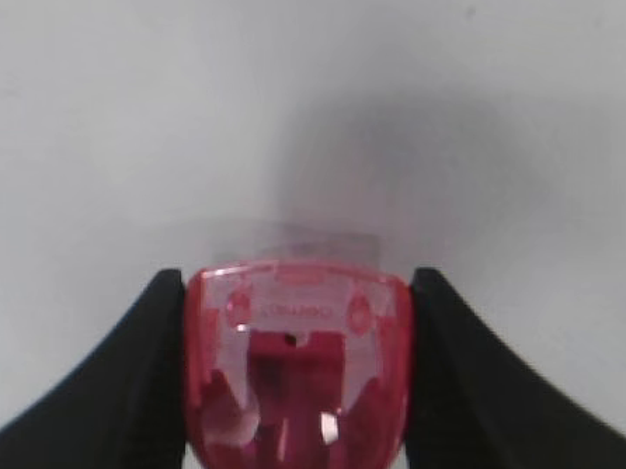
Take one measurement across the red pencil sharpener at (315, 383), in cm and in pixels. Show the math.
Actual span ≈ 3.3 cm
Endpoints: (185, 383), (409, 383)
Span in the image = 409 − 185 = 224 px
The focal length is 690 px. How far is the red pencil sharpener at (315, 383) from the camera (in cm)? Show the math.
Depth = focal length × actual span / span in the image = 690 × 3.3 / 224 = 10.2 cm
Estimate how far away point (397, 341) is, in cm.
10.1
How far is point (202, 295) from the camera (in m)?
0.10
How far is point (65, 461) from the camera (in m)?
0.07
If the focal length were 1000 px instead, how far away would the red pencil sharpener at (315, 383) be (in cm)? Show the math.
Depth = focal length × actual span / span in the image = 1000 × 3.3 / 224 = 14.7 cm
